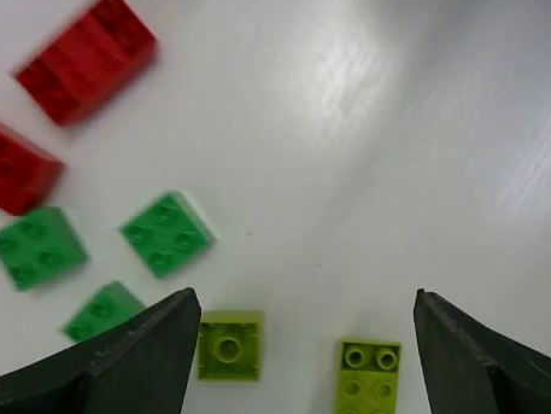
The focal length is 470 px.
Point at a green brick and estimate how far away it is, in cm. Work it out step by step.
Pixel: (168, 234)
Edge pixels: (140, 256), (196, 212)
Apparent size = √((196 - 140)² + (256 - 212)²) = 71 px
True size ≈ 3.4 cm
Distance = focal length × true size / apparent size = 470 × 3.4 / 71 = 22.5 cm
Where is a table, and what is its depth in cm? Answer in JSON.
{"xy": [478, 136], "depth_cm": 24.6}
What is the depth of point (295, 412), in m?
0.260
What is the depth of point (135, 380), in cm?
10.3
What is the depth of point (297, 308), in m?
0.254
